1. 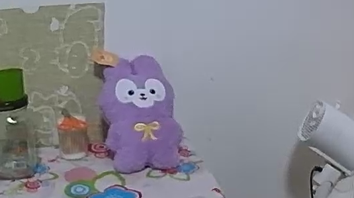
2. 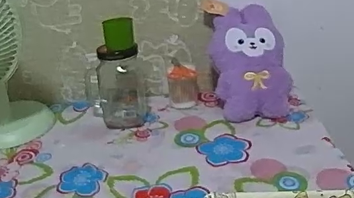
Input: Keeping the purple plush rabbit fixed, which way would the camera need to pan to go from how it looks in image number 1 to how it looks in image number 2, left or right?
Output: left
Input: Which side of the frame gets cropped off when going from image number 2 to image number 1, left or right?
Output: left
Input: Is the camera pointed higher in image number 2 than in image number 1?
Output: no
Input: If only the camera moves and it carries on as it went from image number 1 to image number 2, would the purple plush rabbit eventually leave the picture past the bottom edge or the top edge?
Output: the top edge
